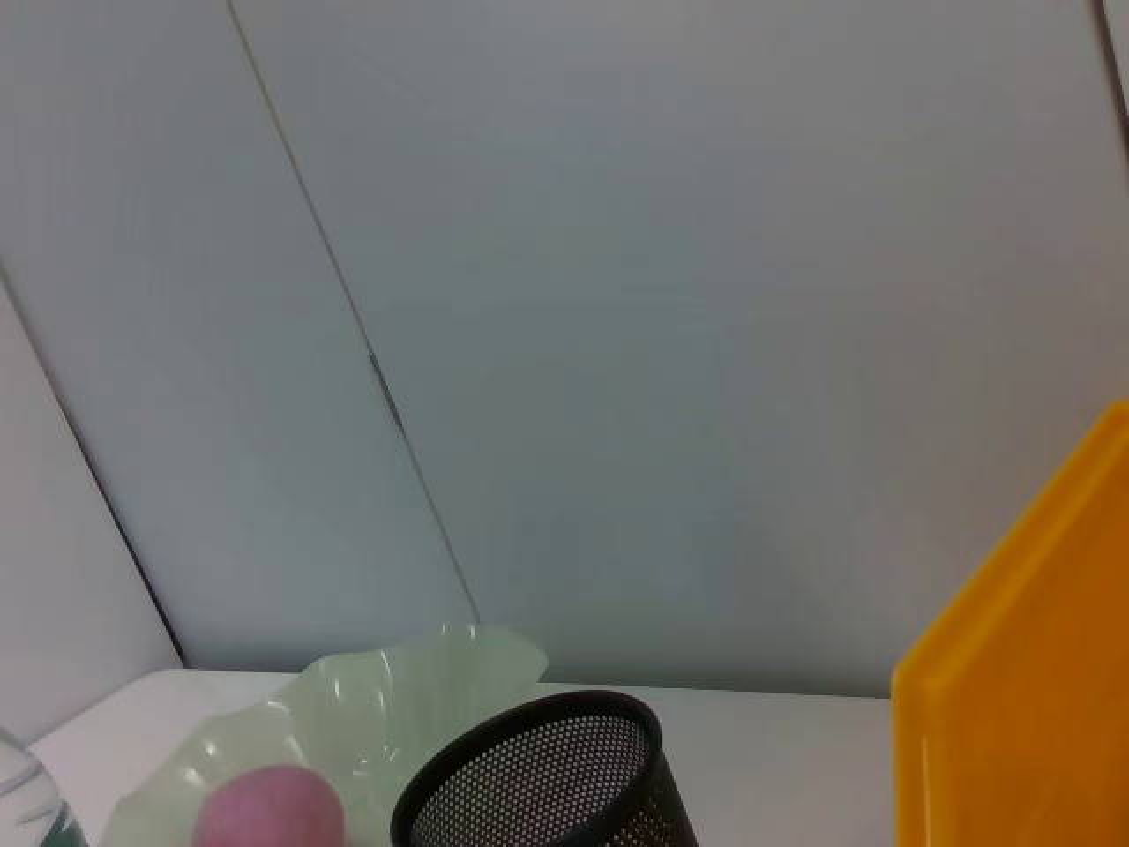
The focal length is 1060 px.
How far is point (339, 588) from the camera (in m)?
0.735
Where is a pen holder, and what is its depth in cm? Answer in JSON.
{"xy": [549, 777], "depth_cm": 35.3}
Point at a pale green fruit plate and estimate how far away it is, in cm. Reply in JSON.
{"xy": [415, 697], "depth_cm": 58.3}
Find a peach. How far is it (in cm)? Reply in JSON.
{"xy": [270, 814], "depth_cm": 46.2}
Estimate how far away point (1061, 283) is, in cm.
38.0
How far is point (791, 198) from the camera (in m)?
0.424
